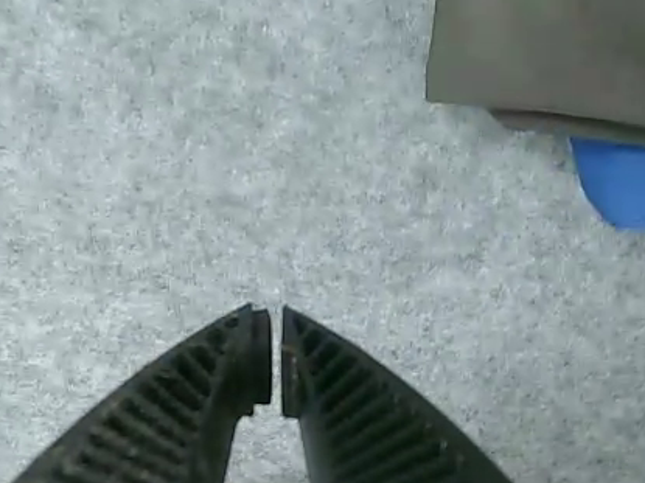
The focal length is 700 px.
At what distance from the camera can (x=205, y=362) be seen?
0.116 m

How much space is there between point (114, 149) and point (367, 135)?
0.247ft

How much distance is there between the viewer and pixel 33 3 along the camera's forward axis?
195 millimetres

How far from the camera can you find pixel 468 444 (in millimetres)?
96

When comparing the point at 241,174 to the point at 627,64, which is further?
the point at 241,174

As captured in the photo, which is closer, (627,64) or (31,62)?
(627,64)

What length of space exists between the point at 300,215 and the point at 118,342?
76mm

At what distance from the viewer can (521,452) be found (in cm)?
24.5

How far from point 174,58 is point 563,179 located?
0.390 feet

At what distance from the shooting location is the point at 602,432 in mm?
243

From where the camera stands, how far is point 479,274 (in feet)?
0.728

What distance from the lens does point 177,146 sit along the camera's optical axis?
0.208 metres

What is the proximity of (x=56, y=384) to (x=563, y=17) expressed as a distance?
0.192 m

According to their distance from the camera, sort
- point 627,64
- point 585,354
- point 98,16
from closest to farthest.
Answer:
1. point 627,64
2. point 98,16
3. point 585,354

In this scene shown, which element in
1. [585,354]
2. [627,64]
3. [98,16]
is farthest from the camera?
[585,354]

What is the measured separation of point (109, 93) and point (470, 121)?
10.5cm

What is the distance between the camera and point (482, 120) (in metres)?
0.205

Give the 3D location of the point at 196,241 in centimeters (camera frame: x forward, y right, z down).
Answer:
(21.9, -3.9, 0.0)

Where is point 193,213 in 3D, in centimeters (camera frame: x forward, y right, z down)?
(21.6, -4.0, -0.9)

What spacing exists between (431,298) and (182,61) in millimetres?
105

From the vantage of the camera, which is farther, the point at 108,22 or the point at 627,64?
the point at 108,22

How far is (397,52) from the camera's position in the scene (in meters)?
0.198

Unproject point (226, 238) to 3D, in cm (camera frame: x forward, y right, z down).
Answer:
(21.9, -3.0, -0.1)
